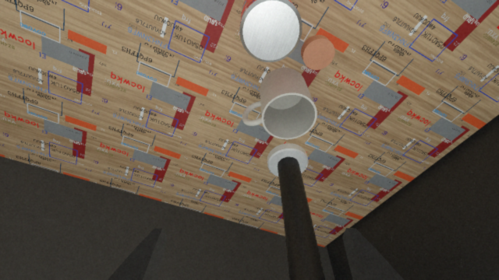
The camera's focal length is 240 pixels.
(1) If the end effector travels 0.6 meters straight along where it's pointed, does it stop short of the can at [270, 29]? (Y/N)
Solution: N
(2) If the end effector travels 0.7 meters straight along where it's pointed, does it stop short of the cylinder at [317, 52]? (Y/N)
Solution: N
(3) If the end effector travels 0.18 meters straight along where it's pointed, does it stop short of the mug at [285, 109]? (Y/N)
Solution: Y
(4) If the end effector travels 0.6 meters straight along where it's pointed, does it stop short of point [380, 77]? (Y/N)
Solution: N
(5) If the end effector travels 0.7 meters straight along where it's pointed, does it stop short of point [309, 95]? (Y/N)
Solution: N
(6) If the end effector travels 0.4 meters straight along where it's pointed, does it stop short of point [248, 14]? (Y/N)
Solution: N
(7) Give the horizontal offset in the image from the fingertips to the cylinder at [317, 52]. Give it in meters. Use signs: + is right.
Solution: 0.103
